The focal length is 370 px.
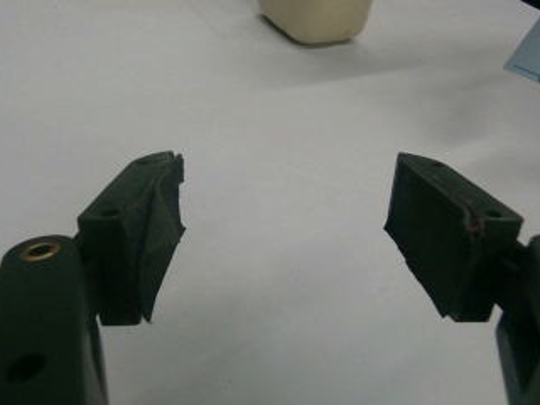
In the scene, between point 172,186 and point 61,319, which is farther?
point 172,186

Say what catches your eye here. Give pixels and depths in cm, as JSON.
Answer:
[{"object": "cup", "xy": [318, 19], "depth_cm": 29.4}]

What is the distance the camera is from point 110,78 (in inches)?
9.06

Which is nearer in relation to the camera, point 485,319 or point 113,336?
point 485,319

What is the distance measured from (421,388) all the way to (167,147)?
0.162 meters

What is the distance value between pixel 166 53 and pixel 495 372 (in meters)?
0.269

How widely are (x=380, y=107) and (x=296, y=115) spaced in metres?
0.071

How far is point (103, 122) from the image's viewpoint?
20.2 cm

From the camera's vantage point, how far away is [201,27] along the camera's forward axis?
300mm

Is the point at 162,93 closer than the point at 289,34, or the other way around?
the point at 162,93

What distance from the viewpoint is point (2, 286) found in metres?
0.061

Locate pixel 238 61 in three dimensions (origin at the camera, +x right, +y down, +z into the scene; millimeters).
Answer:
(-24, -106, 275)

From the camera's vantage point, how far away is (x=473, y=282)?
80mm

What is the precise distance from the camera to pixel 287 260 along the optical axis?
165mm

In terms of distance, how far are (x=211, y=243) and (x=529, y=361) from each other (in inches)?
4.77

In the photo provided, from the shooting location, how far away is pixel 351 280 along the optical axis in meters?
0.164

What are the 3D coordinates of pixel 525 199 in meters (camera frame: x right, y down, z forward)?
(0.160, -0.002, 0.230)

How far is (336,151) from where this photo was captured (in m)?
0.225
